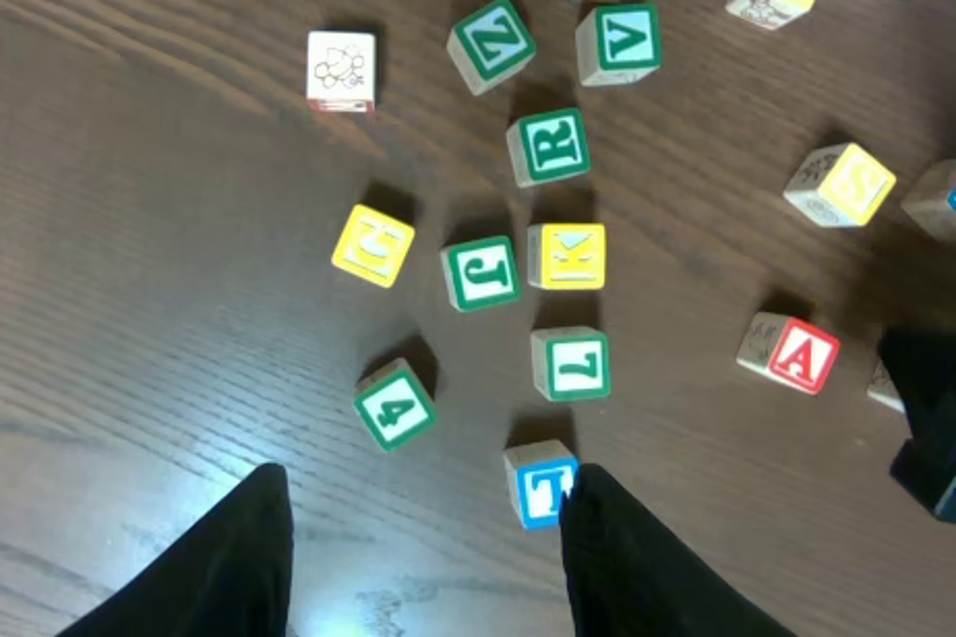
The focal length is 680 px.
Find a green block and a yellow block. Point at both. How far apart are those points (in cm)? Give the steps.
Green block: at (481, 271), depth ≈ 31.0 cm
Yellow block: at (369, 251), depth ≈ 30.6 cm
Offset in the image plane ≈ 5.2 cm
Depth offset = 31.0 - 30.6 = 0.4 cm
Straight-line distance = √(offset in the image plane² + depth offset²) = √(5.2² + 0.4²) = 5.2 cm
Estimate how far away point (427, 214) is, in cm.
33.7
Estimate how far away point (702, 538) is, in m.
0.35
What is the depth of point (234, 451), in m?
0.34
